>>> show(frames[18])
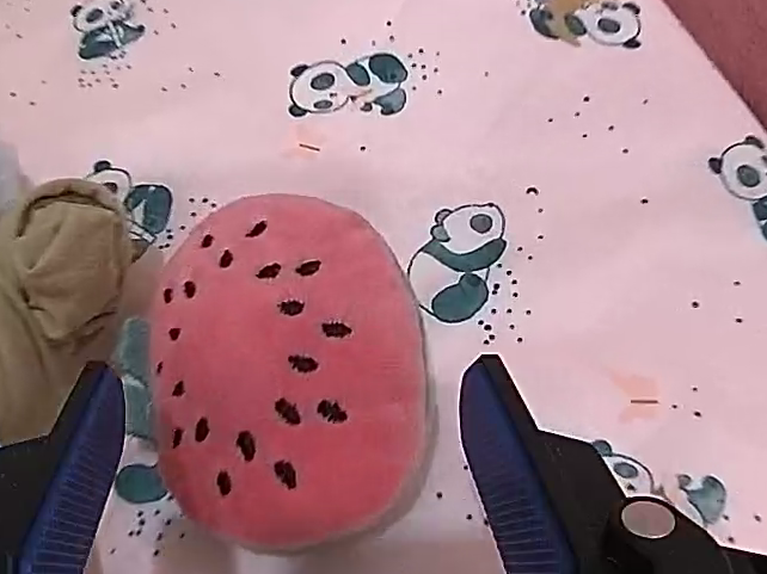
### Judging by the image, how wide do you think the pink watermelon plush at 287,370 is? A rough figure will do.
About 0.05 m, judging by the image.

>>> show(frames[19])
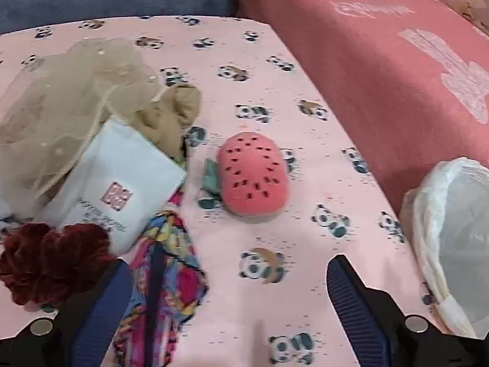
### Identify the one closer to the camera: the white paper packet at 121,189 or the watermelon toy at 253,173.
Looks like the white paper packet.

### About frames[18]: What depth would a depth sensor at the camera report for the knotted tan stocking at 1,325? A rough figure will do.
That's 0.15 m.

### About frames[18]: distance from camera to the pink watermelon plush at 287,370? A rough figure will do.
It's 0.13 m away.

